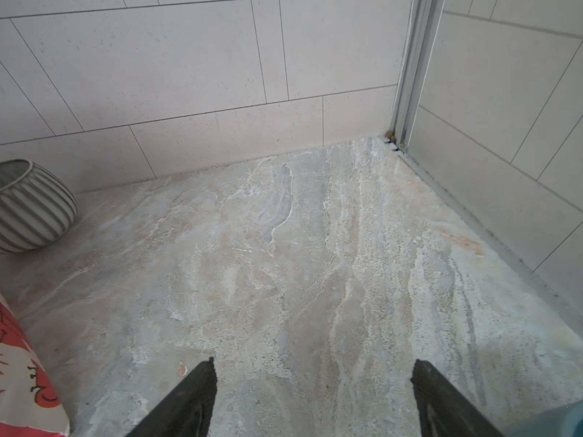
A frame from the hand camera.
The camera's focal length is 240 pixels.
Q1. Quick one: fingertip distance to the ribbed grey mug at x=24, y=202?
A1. My estimate: 374 mm.

